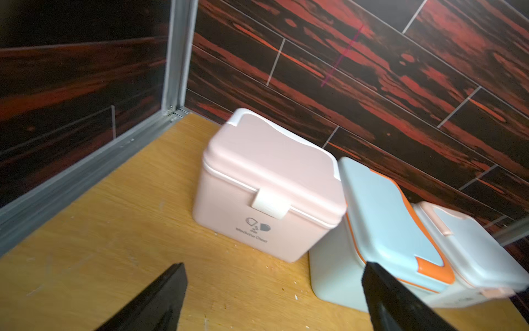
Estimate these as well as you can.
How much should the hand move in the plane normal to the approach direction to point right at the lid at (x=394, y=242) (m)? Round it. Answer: Right by 0.17 meters; down by 0.11 meters
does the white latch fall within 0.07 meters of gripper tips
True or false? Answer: False
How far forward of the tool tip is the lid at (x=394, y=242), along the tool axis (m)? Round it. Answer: ~0.12 meters
